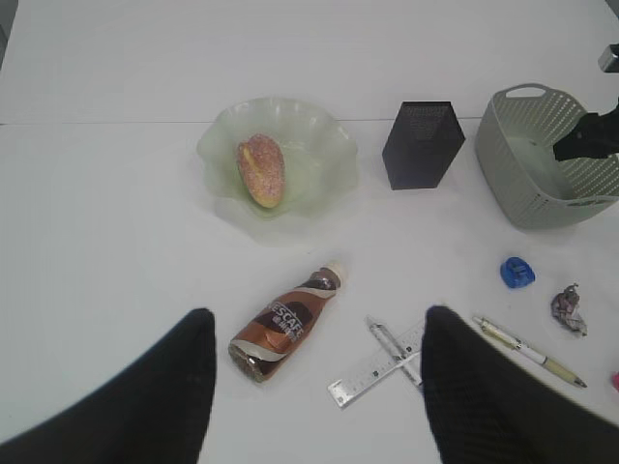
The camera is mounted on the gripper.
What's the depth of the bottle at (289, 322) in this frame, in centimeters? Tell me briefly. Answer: I'd say 51.4 cm.
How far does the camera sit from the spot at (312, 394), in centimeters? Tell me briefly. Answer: Close to 53.2 cm.
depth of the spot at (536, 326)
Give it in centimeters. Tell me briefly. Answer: Maybe 61.4 cm.
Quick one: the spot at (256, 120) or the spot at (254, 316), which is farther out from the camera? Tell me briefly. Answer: Farther: the spot at (256, 120)
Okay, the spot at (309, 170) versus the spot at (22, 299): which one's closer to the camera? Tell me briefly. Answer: The spot at (22, 299), I think.
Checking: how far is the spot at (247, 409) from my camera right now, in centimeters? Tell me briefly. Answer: Around 51.6 cm.
